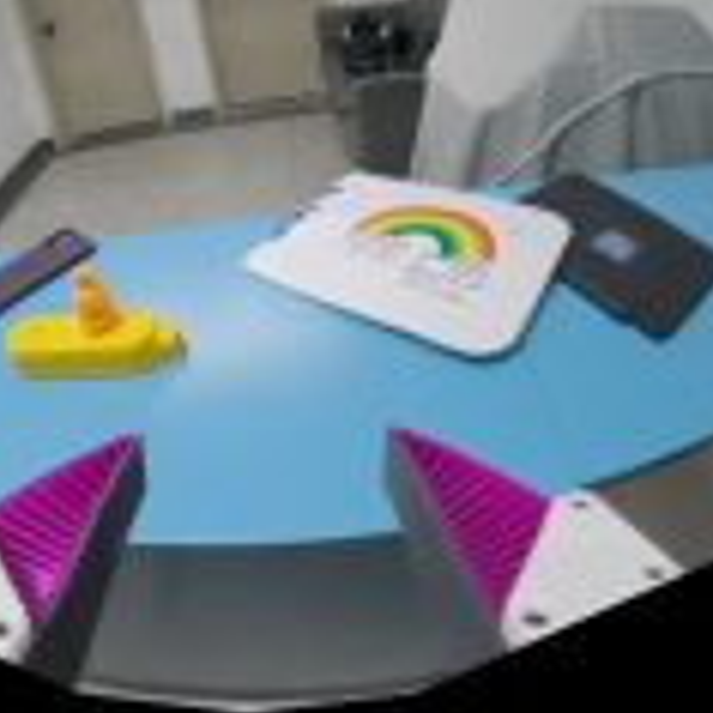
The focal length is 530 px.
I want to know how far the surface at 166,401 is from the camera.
408 mm
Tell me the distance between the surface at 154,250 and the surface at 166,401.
239 mm
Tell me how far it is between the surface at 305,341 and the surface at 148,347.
134 mm
